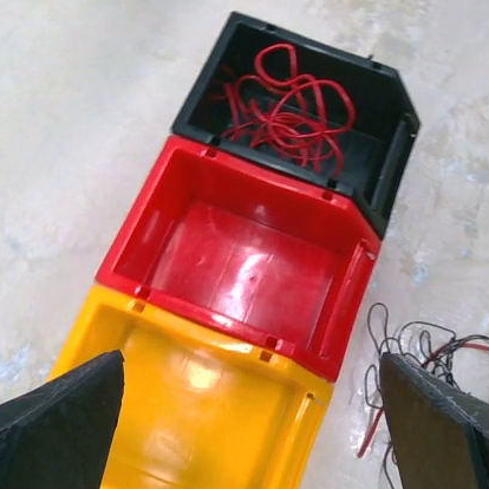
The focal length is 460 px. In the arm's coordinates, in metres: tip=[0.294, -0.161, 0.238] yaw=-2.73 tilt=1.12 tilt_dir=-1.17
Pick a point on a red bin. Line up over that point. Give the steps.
Red bin: pixel (245, 254)
Going straight down, the gripper lands at: (254, 397)
Error right in the image: about -0.010 m
Error up in the image: about 0.119 m
Image right, in the arm's axes = (cos(yaw), sin(yaw)) = (cos(-2.73), sin(-2.73)) = (-0.916, -0.400)
Image up, in the arm's axes = (-sin(yaw), cos(yaw)) = (0.400, -0.916)
Move = error right * image right + error up * image up = -0.010 * (-0.916, -0.400) + 0.119 * (0.400, -0.916) = (0.057, -0.105) m
Goal = tip + move = (0.294, -0.161) + (0.057, -0.105) = (0.351, -0.266) m
Distance to move = sqrt(0.057^2 + (-0.105)^2) = 0.119 m
Lined up to begin with (within 0.02 m)? 0.119 >= 0.02, so no
